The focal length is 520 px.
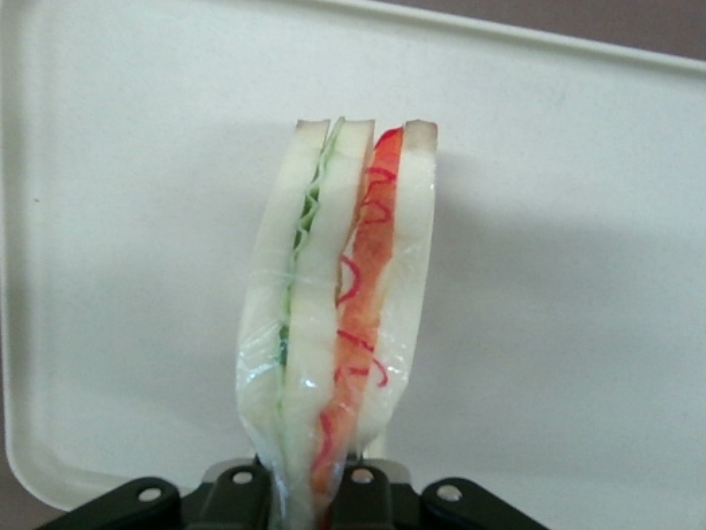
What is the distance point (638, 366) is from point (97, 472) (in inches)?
11.18

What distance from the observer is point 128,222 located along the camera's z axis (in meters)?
0.240

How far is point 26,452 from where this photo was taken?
0.273 meters

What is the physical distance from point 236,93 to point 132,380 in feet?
0.494

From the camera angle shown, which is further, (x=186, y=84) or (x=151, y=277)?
(x=151, y=277)

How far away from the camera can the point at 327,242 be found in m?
0.145

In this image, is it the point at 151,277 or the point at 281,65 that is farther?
the point at 151,277

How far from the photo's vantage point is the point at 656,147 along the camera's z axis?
8.64 inches

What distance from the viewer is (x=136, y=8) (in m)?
0.215

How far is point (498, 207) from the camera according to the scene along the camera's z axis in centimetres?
23.0

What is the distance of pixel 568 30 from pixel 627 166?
62 mm

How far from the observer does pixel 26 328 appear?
0.256 meters

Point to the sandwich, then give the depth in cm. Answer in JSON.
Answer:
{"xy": [334, 330], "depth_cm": 13.3}

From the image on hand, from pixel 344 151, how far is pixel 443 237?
8.5 cm

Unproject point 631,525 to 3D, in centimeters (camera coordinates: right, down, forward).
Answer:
(14.8, 13.8, 27.2)

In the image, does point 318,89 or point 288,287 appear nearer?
point 288,287

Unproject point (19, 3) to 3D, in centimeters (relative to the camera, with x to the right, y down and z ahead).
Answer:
(-13.6, -10.6, 21.3)

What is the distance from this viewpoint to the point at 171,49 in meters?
0.218
